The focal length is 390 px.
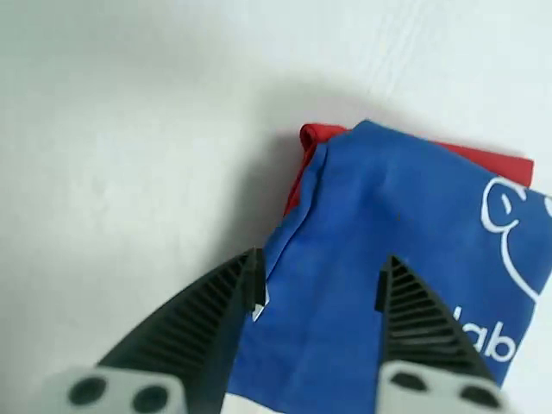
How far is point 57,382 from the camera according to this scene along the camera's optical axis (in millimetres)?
73

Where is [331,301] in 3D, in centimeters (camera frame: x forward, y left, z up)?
(19.4, -2.4, -4.7)

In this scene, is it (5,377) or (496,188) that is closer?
(496,188)

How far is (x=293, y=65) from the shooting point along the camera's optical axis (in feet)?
0.679

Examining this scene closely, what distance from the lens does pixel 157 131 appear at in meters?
0.209

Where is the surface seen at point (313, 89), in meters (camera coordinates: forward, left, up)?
(0.210, -0.016, 0.064)

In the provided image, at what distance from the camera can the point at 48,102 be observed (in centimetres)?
20.1

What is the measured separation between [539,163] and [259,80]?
17.0 cm

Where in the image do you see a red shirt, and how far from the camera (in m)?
[312,137], 0.185 m

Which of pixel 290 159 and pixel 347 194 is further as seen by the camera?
pixel 290 159

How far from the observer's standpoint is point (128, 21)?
0.196 metres

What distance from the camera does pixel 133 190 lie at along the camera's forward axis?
215 mm

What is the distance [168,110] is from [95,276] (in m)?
0.104

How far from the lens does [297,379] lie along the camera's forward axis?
7.89 inches

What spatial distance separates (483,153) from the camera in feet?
0.714

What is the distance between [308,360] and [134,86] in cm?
16.7

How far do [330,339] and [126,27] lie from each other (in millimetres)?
188

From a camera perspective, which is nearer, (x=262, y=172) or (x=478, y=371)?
(x=478, y=371)
